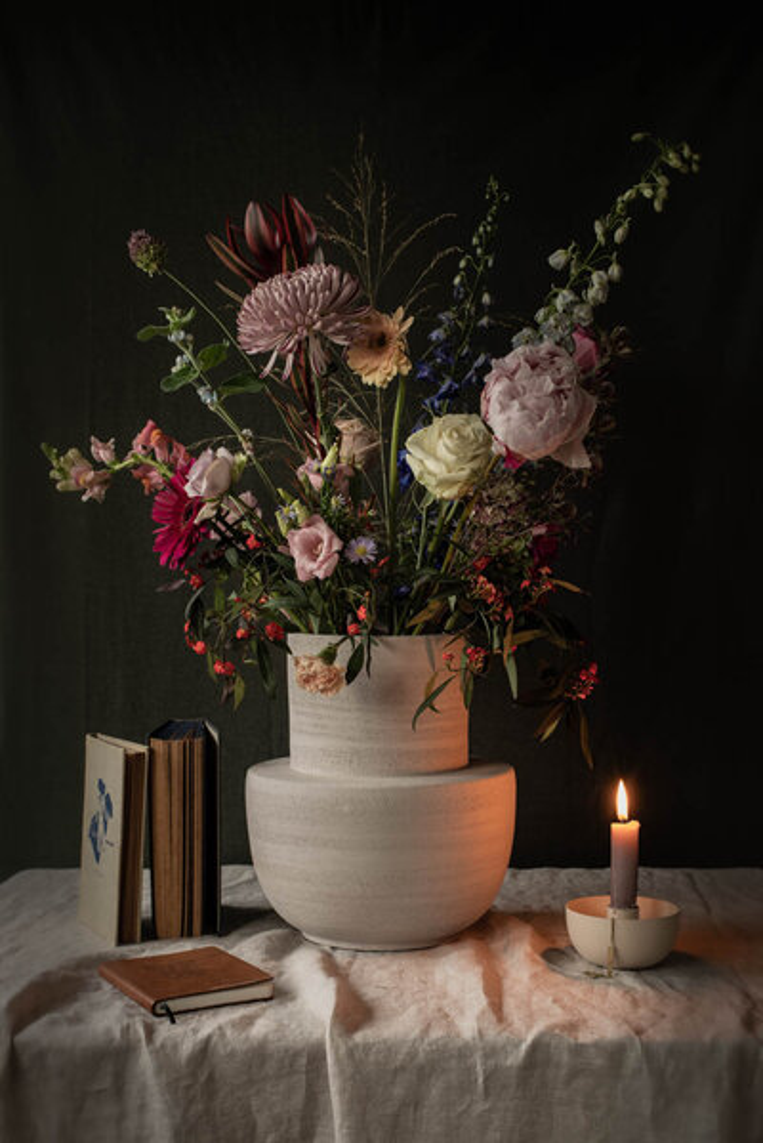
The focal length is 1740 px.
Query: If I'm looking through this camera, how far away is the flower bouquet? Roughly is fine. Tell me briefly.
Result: 5 feet.
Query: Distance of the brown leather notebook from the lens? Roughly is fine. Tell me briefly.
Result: It's about 5 feet away.
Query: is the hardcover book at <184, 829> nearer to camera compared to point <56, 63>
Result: yes
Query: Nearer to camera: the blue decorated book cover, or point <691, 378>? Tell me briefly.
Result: The blue decorated book cover is the nearer one.
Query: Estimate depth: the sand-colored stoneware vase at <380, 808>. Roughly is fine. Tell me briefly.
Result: 5 feet from the camera.
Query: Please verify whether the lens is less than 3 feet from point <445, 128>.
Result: no
